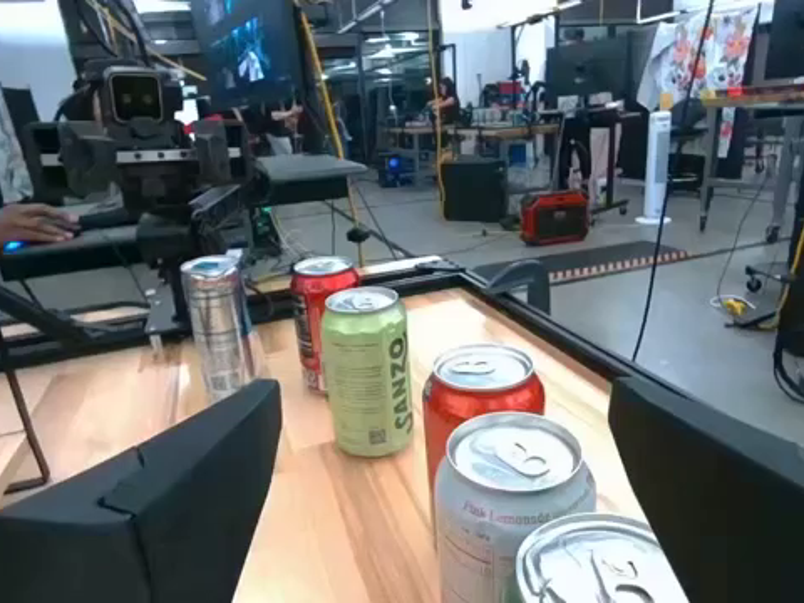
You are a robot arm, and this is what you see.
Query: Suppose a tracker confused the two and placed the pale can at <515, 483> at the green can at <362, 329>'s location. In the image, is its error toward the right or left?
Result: left
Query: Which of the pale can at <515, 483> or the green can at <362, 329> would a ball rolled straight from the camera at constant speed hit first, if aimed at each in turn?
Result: the pale can
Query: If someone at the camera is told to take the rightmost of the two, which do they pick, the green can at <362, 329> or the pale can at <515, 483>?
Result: the pale can
